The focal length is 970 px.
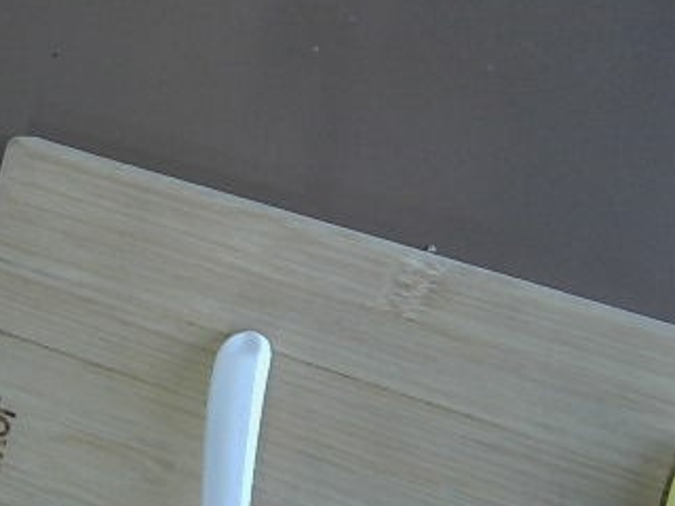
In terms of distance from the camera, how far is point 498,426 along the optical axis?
29.6 cm

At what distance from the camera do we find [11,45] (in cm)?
33.6

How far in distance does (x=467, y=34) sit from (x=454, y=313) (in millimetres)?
87

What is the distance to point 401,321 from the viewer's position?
0.299m

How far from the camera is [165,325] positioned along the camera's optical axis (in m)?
0.314

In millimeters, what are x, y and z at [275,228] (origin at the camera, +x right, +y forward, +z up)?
(-19, 305, 8)

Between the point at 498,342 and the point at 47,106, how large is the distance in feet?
0.566

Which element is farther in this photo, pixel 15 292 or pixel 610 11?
pixel 15 292

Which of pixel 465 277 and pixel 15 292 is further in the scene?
pixel 15 292

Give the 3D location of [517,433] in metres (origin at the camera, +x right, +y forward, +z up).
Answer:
(0.053, 0.295, -0.053)

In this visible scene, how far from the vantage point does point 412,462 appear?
0.990 feet

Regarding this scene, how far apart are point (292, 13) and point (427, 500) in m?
0.159

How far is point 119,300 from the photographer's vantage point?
0.316 meters

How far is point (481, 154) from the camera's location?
1.008 feet

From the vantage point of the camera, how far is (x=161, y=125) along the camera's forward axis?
327 millimetres

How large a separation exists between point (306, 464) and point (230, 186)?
92mm

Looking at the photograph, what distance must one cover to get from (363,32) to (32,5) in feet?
0.389

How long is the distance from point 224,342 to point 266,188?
2.09 inches

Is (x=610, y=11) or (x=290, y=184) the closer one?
(x=610, y=11)

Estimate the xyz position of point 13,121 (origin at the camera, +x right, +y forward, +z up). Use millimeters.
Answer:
(-114, 338, 46)

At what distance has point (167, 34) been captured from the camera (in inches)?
12.77
